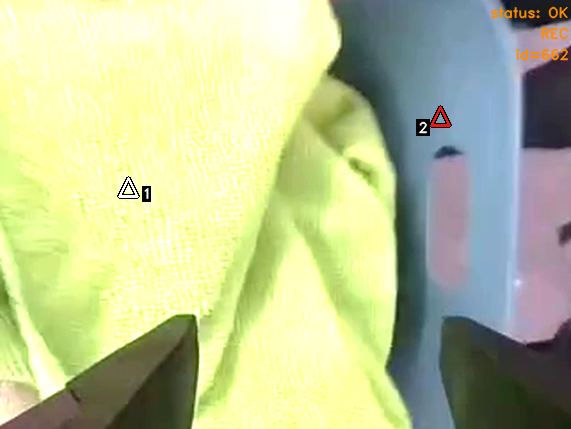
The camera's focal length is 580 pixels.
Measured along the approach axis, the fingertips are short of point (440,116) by 152 mm.
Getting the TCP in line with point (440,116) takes 60 mm to the right and 23 mm up.
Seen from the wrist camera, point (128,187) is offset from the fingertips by 48 mm to the left.
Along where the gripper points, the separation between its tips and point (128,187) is 50 mm.
